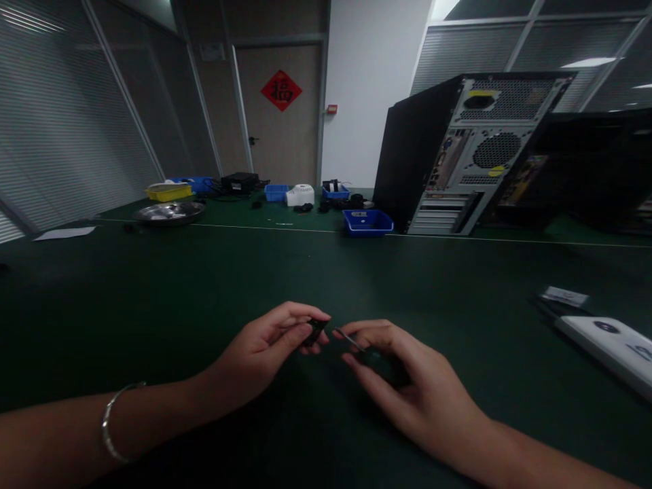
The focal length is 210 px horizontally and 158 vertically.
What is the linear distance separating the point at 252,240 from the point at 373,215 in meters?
0.36

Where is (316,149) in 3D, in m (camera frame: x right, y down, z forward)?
(-0.123, -1.727, 2.786)

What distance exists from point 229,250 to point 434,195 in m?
0.56

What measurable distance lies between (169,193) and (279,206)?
498 millimetres

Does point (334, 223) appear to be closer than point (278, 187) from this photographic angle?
Yes

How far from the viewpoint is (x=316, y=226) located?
634 millimetres

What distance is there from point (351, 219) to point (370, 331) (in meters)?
0.48

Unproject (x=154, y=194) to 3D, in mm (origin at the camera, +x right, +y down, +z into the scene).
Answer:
(-716, -276, 806)

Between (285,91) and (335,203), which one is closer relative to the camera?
(335,203)

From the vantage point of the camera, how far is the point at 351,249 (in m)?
0.58

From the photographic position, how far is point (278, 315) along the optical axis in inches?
8.52

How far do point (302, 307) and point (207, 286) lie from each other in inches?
17.11

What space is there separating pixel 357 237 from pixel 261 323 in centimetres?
43.5

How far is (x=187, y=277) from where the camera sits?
539 mm

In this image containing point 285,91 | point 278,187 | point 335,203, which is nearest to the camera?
point 335,203

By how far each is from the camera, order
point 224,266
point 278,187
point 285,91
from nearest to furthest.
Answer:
point 224,266
point 278,187
point 285,91

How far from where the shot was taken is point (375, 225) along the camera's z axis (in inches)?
24.42

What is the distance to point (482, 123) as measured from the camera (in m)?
0.41

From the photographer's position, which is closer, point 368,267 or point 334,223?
point 368,267

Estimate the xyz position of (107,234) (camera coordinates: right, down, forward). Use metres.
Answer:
(-0.626, -0.038, 0.550)

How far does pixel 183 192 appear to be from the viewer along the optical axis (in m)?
0.87

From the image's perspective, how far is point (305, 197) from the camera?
0.78 m

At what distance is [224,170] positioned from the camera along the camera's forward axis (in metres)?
3.22
